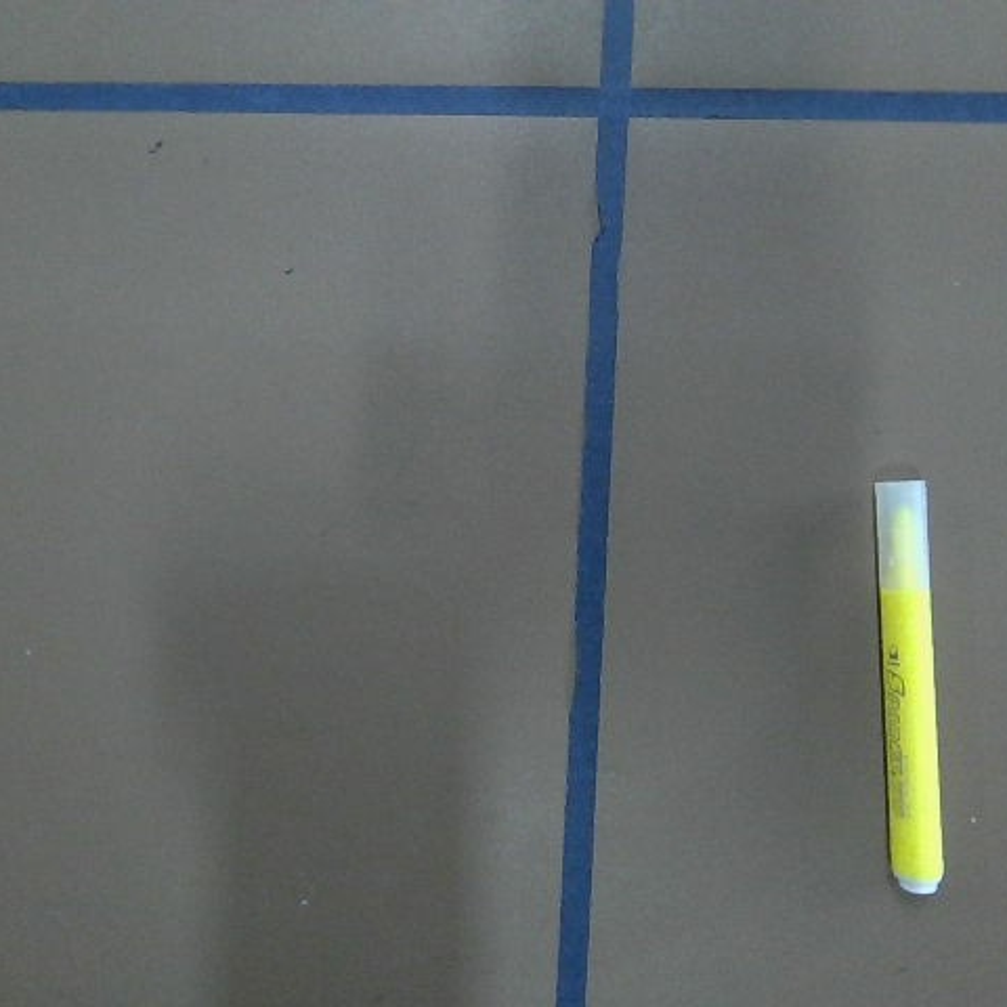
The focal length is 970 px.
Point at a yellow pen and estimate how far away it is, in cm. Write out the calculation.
Location: (911, 684)
Opposite edges: (898, 480), (918, 895)
Size in pixels = sqrt((918 - 898)^2 + (895 - 480)^2) = 415 px
Physical size: about 13.5 cm
Distance from the camera = focal length * physical size / size in pixels = 970 * 13.5 / 415 = 31.6 cm
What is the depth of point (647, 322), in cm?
32.9
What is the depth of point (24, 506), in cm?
34.5
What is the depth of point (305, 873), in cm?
33.7
